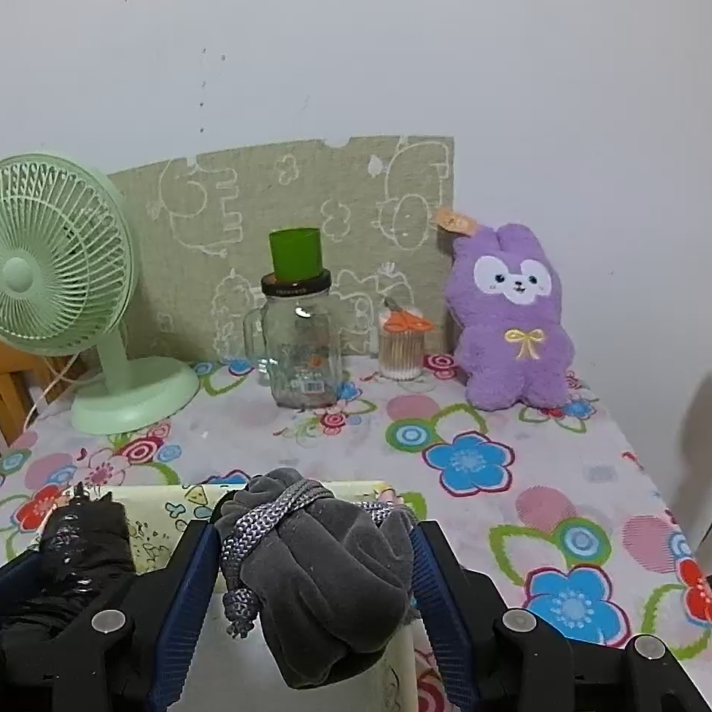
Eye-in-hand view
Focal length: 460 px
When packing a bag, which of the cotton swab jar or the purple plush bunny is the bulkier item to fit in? the purple plush bunny
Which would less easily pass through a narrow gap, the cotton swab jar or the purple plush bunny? the purple plush bunny
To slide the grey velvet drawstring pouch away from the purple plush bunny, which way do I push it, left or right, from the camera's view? left
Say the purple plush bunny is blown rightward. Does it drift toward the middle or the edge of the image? the edge
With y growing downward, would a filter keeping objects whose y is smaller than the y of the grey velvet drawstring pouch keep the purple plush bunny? yes
